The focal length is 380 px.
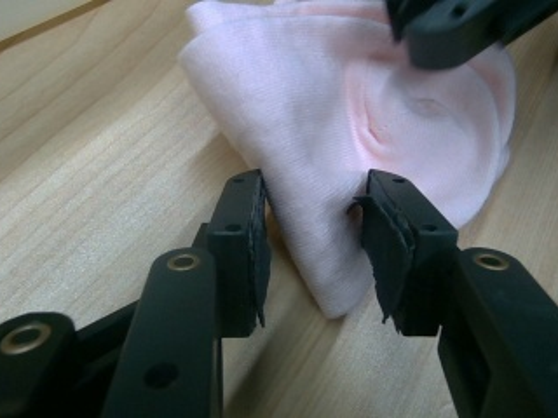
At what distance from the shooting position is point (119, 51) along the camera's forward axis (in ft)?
0.438

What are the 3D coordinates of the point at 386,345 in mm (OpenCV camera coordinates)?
(29, 38, 103)

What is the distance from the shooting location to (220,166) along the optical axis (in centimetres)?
12.0

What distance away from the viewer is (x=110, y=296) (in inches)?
3.83

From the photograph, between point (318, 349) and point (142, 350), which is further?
point (318, 349)

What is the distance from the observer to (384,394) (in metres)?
0.097

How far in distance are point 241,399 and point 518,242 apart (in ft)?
0.335

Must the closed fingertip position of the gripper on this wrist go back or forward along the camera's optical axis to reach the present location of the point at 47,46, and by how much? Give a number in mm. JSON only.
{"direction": "forward", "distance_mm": 18}

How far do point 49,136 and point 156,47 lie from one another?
49 millimetres

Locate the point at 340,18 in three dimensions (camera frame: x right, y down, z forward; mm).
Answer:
(17, -52, 103)

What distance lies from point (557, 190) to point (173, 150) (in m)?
0.139

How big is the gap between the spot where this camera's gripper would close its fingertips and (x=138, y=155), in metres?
0.059

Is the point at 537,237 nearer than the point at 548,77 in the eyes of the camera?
Yes

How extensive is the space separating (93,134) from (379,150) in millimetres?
87

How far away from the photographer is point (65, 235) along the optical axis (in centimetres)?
10.2

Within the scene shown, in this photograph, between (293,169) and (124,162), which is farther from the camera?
(124,162)

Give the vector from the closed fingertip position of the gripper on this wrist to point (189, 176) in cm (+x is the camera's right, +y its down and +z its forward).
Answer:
(-4.0, -1.2, 0.5)

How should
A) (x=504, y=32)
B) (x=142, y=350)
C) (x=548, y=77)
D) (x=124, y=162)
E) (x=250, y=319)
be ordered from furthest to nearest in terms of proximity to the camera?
1. (x=548, y=77)
2. (x=124, y=162)
3. (x=504, y=32)
4. (x=250, y=319)
5. (x=142, y=350)

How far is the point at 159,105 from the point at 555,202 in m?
0.145

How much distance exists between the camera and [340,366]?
0.098 meters

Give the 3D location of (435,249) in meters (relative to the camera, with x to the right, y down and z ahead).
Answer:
(0.029, 0.008, 0.069)

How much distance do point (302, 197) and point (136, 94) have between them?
0.073m

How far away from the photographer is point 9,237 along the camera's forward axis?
100 mm

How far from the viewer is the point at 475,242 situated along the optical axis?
0.115 metres

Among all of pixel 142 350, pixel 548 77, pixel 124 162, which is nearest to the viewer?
pixel 142 350

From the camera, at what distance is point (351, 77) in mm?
107

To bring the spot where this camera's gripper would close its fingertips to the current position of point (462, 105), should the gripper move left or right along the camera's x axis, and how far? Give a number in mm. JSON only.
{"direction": "right", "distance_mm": 44}
